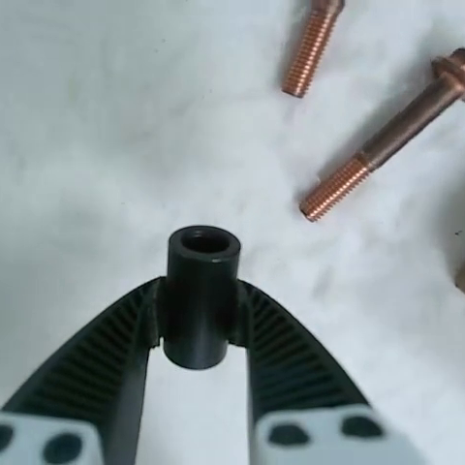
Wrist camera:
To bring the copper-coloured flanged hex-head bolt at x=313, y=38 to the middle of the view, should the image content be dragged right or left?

left

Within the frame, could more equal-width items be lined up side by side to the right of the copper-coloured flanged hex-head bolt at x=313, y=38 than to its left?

no

